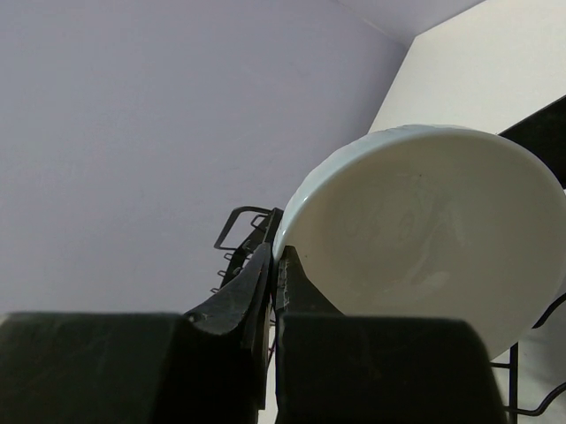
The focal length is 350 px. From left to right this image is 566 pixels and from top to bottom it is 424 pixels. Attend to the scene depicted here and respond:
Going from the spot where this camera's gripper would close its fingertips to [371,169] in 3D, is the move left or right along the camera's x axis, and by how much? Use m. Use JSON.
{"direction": "right", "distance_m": 0.038}

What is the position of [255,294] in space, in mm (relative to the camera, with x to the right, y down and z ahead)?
(-9, 22, 91)

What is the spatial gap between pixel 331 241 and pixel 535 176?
0.259 feet

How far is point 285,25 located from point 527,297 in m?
0.540

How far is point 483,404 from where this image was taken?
2.9cm

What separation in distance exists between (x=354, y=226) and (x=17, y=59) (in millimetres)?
621

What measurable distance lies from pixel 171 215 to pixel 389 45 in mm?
468

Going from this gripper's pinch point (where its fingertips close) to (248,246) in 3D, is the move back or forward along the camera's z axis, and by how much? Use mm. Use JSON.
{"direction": "forward", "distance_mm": 241}

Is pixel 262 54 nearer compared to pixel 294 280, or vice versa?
pixel 294 280

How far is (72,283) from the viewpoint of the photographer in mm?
610

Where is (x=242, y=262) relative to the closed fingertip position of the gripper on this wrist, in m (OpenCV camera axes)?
(-0.056, 0.049, 0.300)

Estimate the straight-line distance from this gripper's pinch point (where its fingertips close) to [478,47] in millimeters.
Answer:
322

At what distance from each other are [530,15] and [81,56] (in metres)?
0.581

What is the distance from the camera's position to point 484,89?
11.71 inches

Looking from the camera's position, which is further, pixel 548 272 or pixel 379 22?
pixel 379 22

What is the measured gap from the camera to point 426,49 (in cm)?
46.3

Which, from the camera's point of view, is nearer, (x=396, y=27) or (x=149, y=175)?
(x=396, y=27)

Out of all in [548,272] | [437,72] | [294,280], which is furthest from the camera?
[437,72]

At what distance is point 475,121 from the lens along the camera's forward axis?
0.291 meters

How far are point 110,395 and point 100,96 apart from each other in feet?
2.047

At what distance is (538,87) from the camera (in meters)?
0.238

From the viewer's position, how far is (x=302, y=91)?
0.578m

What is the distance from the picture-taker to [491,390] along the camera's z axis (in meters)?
0.030

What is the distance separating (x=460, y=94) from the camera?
333 millimetres

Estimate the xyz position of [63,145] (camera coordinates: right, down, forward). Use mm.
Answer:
(-368, -105, 558)

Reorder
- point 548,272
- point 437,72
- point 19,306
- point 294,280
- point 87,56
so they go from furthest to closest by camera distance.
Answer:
point 19,306, point 87,56, point 437,72, point 548,272, point 294,280

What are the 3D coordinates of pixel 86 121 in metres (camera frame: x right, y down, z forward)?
(-0.328, -0.143, 0.553)
